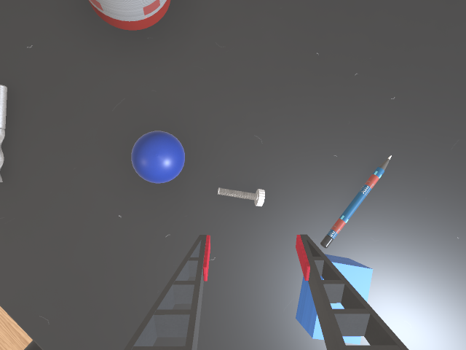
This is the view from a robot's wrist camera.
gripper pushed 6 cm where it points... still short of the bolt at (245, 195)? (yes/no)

Yes.

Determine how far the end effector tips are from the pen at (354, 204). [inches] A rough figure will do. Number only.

6

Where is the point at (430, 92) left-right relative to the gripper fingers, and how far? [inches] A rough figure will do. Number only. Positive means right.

+7

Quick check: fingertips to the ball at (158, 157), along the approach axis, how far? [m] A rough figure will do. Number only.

0.08

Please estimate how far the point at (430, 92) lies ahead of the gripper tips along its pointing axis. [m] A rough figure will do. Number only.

0.18

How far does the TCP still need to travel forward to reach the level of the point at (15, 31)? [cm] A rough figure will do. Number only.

14

